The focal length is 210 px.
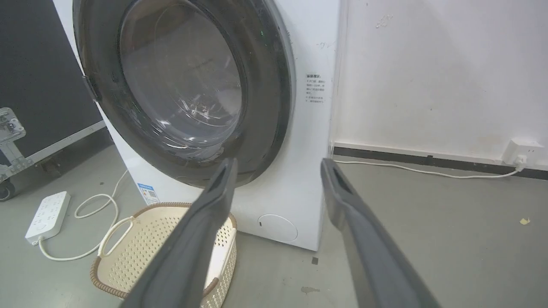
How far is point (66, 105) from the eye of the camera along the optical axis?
0.959 meters

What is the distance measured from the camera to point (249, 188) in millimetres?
519

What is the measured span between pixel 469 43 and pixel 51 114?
5.486 feet

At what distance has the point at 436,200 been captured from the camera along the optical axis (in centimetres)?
72.8

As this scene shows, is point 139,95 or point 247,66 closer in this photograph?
point 247,66

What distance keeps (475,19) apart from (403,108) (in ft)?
1.093

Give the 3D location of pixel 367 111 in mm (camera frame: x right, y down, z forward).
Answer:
(386, -166, 850)

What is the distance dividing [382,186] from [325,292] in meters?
0.473

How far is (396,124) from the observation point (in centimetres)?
83.7

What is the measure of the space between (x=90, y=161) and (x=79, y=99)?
33.4 centimetres

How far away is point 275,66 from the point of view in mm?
289

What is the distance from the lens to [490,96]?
2.282 feet

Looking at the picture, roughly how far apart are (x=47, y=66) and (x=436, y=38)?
1.541m

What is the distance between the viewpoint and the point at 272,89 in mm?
311

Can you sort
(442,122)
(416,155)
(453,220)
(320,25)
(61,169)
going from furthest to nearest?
(61,169)
(416,155)
(442,122)
(453,220)
(320,25)

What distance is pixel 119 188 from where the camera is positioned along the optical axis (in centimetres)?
90.0

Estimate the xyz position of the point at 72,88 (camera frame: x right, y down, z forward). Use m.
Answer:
(-0.972, -0.309, 0.974)

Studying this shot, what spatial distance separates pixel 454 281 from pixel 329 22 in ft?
2.202

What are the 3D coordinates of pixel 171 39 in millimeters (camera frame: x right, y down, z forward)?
(-204, -230, 419)

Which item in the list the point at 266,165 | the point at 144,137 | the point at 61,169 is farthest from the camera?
the point at 61,169

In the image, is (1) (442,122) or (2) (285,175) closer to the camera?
(2) (285,175)

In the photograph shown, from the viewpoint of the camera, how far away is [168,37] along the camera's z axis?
0.420 meters

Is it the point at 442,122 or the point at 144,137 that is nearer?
the point at 144,137
